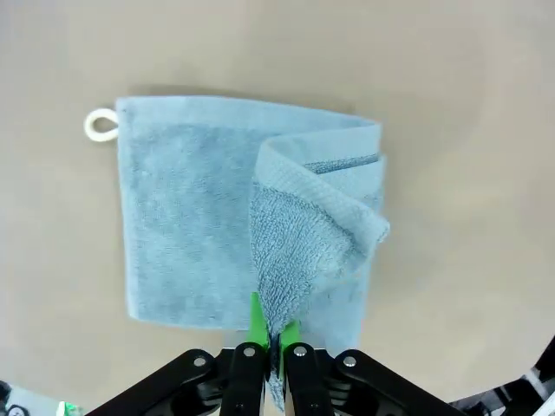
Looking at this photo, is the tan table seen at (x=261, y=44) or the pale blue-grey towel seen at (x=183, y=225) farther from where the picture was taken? the pale blue-grey towel
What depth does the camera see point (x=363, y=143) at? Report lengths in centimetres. 19.4 centimetres
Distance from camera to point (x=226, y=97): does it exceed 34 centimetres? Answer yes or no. no
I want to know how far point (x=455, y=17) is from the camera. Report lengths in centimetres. 17.6 centimetres
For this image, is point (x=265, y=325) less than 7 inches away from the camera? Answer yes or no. yes
